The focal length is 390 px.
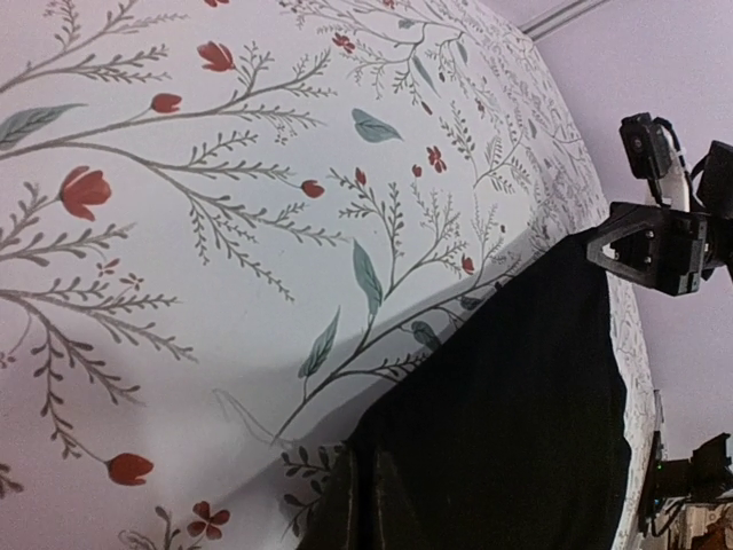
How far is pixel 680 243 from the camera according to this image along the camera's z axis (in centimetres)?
24.4

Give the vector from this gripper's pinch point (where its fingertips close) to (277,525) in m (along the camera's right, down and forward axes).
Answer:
(-0.026, 0.025, 0.005)

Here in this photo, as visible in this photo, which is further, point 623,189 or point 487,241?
point 623,189

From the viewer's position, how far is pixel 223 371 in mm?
103

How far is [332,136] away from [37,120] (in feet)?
0.37

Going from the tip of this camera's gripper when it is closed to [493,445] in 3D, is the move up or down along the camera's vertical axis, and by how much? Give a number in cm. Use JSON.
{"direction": "down", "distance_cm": 3.3}

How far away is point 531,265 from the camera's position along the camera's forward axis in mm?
255

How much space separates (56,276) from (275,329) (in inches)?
2.63

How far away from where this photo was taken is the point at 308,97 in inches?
6.05

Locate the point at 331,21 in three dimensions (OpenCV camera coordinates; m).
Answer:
(-0.017, -0.134, 0.181)

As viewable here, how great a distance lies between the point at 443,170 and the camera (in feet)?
0.69

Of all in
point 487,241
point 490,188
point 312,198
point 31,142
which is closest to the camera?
point 31,142

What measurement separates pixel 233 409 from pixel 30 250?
71 millimetres

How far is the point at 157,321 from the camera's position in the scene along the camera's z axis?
0.310ft

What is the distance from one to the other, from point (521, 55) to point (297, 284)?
0.49 meters

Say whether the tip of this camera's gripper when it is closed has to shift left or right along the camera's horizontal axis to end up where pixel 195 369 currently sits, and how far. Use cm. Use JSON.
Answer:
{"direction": "left", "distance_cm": 4.6}

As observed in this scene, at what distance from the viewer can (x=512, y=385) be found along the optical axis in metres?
0.19

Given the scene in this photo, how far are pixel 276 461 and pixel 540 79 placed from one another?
0.56 m

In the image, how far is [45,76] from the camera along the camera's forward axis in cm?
8.2

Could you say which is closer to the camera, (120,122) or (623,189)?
(120,122)

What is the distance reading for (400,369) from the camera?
0.488 ft

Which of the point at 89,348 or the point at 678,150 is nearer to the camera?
the point at 89,348

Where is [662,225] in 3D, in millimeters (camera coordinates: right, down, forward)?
(242, -36, 250)

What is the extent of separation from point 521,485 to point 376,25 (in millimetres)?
279

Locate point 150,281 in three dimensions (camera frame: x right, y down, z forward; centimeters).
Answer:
(-5.8, 0.3, 9.6)

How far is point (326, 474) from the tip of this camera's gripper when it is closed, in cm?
2.9

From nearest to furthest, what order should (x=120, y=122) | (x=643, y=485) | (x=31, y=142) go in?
(x=31, y=142)
(x=120, y=122)
(x=643, y=485)
